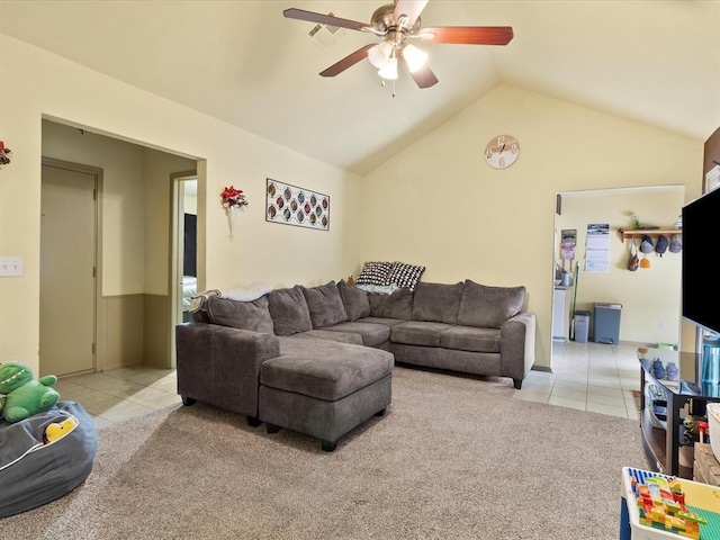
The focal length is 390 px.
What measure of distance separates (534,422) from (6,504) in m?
3.12

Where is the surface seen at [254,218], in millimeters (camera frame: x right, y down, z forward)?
(-1049, -510, 3924)

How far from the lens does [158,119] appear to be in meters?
3.04

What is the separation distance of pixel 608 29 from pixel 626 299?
15.6 feet

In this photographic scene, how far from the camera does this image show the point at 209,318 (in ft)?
10.2

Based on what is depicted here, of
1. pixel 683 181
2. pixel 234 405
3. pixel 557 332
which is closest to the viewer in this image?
pixel 234 405

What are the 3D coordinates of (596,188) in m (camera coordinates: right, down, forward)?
(2.51, -0.86, 4.17)

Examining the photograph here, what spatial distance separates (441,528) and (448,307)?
308cm

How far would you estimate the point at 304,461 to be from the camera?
2.29 metres

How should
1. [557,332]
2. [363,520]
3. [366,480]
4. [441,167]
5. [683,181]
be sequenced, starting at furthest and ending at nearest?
[557,332] > [441,167] > [683,181] > [366,480] > [363,520]

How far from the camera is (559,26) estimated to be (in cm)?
283

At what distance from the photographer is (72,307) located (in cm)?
393

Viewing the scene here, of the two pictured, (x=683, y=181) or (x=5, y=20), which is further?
(x=683, y=181)

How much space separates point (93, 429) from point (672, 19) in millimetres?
4003

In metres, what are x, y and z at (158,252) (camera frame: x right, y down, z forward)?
(-2.27, -0.20, 4.43)

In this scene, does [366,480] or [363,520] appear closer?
[363,520]

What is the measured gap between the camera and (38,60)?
2.38 metres

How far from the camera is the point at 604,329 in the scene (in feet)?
19.9

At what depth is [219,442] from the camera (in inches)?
98.8

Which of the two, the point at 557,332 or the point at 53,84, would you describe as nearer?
the point at 53,84

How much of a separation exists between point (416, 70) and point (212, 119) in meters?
1.90

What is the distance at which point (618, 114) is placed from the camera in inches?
157

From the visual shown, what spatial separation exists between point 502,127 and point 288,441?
4.11 m
